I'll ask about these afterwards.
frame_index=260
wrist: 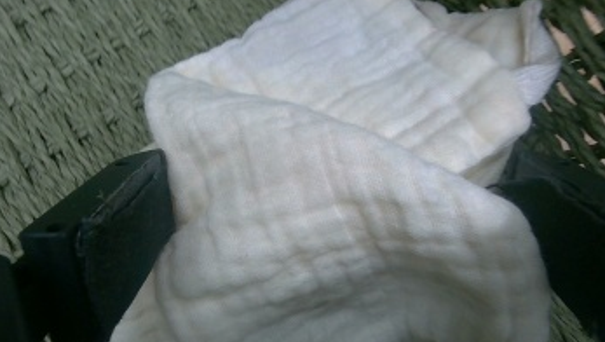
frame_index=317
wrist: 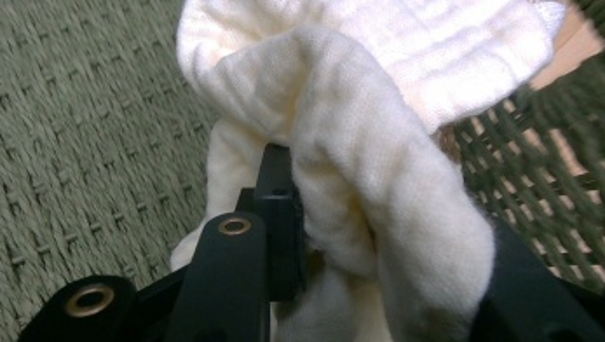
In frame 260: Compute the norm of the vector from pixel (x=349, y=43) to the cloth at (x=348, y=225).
5.0 cm
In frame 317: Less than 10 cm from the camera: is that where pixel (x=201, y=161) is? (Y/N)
N
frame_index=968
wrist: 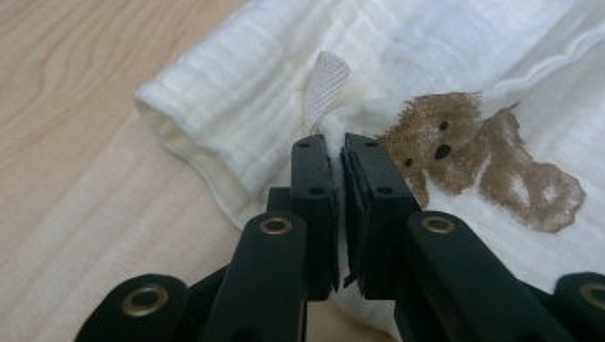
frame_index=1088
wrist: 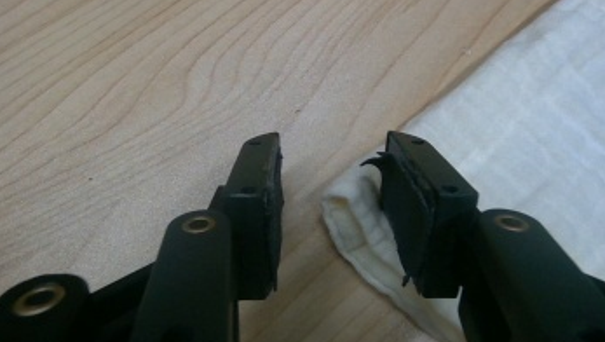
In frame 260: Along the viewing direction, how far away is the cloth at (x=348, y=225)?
8.4 cm
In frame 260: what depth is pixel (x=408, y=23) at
10.1 cm
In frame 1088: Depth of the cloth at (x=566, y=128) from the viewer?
12.2 cm
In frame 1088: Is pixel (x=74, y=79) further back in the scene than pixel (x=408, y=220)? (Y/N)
Y
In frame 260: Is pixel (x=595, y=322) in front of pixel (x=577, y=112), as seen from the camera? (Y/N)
Y
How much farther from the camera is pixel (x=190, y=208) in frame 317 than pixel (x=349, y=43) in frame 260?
6.6 cm
